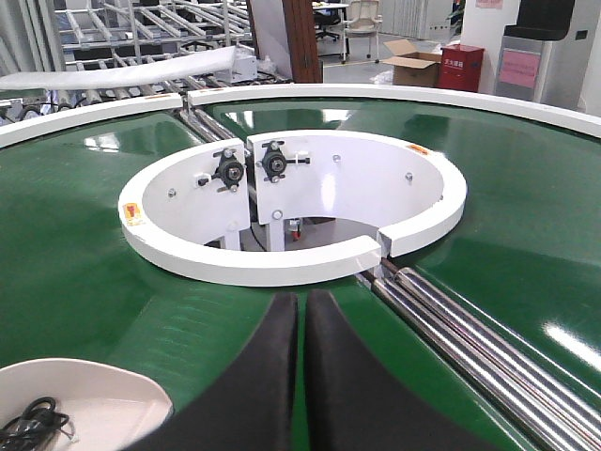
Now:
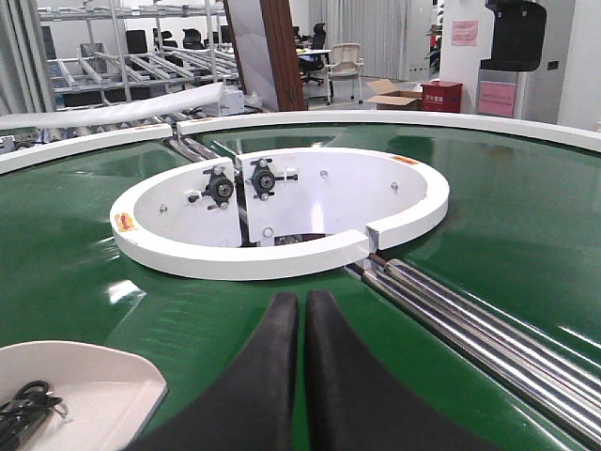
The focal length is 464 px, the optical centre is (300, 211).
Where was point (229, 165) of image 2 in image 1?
[240, 148]
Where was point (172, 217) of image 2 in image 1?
[181, 201]
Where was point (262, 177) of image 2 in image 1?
[273, 160]
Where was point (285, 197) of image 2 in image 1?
[296, 180]
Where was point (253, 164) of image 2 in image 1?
[264, 147]
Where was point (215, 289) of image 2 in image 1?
[223, 295]
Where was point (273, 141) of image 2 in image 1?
[285, 114]
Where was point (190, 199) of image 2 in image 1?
[199, 182]
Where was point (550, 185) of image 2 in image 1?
[571, 185]
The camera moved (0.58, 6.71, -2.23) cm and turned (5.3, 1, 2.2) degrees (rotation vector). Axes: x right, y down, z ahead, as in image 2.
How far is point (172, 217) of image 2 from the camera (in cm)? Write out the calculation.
Match in image 1: (181, 201)
Lens distortion: small
Corrected for the turn = (181, 201) rotated by (-5.3, -1, -2.2) degrees = (173, 249)
Disparity in y = 249 - 217 = 32 px
Pixels from centre = 249 - 211 = 38 px
Depth = (focal length * move down - pixels from centre * move ahead) / disparity = (464 * 6.71 - 38 * (-2.23)) / 32 = (3113.44 - (-84.74)) / 32 = 3198.18 / 32 = 99.9 cm
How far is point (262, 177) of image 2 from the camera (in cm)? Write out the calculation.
Match in image 1: (273, 160)
Lens distortion: small
Corrected for the turn = (273, 160) rotated by (-5.3, -1, -2.2) degrees = (264, 204)
Disparity in y = 204 - 177 = 27 px
Pixels from centre = 204 - 211 = -7 px
Depth = (focal length * move down - pixels from centre * move ahead) / disparity = (464 * 6.71 - (-7) * (-2.23)) / 27 = (3113.44 - 15.61) / 27 = 3097.83 / 27 = 114.7 cm
